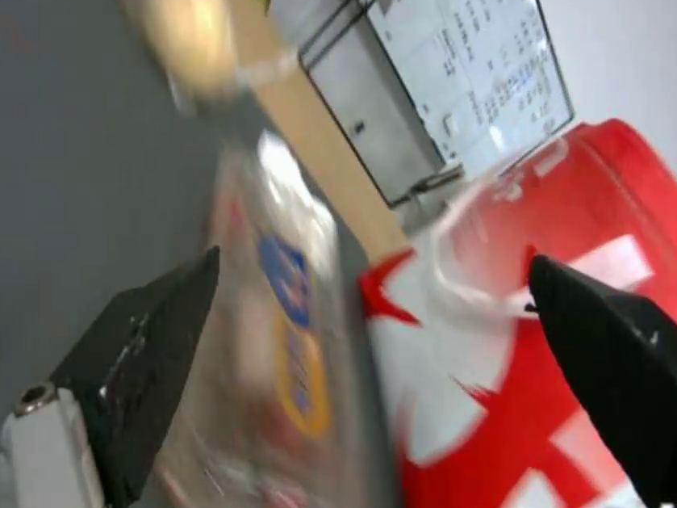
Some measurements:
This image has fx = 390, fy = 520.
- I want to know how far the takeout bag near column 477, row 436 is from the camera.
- Roughly 29.8 cm.
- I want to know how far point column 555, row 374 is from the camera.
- Roughly 27.2 cm.
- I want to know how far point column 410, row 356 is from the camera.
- Roughly 37.1 cm.
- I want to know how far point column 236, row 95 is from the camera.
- Roughly 41.1 cm.
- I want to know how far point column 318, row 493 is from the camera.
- Roughly 26.6 cm.
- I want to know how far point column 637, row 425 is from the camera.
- Roughly 7.9 cm.
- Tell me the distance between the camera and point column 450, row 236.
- Roughly 34.8 cm.
